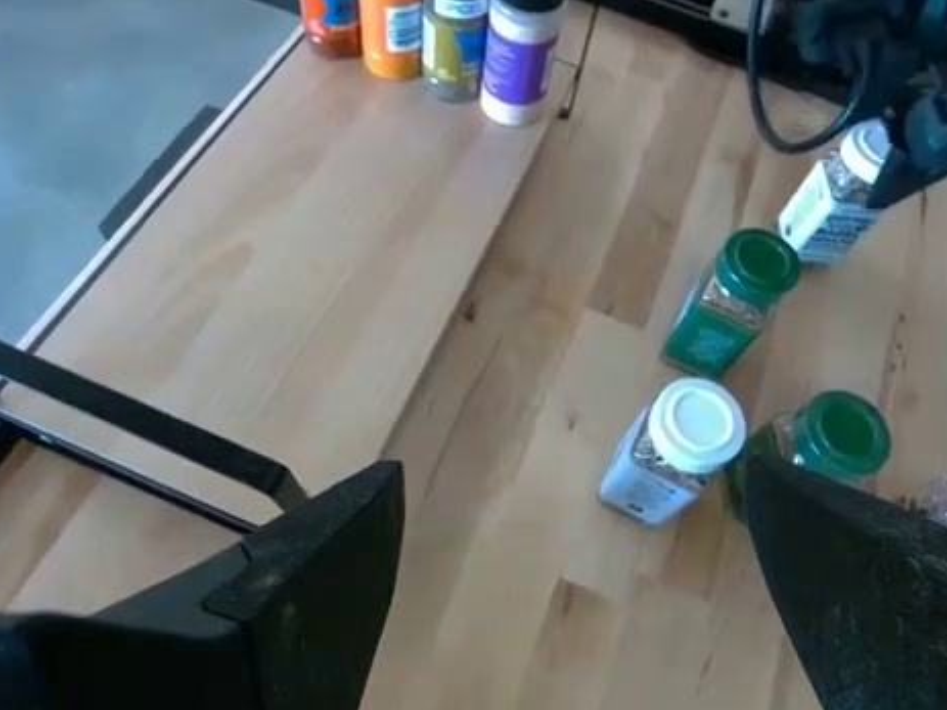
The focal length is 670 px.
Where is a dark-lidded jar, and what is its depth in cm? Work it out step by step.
Position in the image: (729, 312)
Edge pixels: (700, 283), (763, 328)
Apparent size = √((763 - 700)² + (328 - 283)²) = 77 px
Actual size ≈ 4.5 cm
Distance from the camera = focal length · actual size / apparent size = 670 · 4.5 / 77 = 39.2 cm
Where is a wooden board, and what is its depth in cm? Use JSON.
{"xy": [264, 314], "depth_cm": 38.4}
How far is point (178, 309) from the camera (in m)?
0.38
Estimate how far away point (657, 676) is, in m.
0.36
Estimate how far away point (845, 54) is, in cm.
34.6
